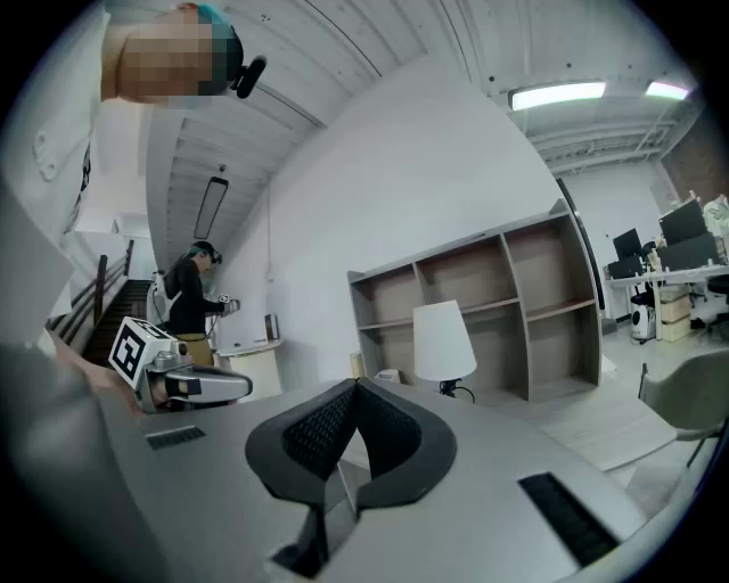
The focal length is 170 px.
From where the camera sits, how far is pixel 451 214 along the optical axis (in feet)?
2.159

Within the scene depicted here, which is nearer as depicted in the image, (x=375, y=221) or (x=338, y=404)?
(x=338, y=404)

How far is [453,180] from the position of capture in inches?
25.31

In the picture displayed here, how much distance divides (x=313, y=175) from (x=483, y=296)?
1.414 m

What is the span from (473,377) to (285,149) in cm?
240.4

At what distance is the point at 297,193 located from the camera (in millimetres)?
1308

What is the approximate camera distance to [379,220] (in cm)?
85.8

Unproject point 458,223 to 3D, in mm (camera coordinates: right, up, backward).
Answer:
(395, 283, -643)

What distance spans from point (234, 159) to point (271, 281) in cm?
145.3

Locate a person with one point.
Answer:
(188, 297)

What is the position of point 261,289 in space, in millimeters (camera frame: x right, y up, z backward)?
(-1042, 14, -1596)

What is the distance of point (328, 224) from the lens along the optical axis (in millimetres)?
1071

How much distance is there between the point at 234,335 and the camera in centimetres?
214.7

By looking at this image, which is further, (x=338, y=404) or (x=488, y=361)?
(x=488, y=361)

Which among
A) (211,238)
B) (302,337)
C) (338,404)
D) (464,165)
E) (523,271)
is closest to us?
(338,404)

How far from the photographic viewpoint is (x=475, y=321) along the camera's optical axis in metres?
0.599

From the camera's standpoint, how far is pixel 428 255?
0.589m

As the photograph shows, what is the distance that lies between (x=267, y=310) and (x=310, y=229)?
894mm
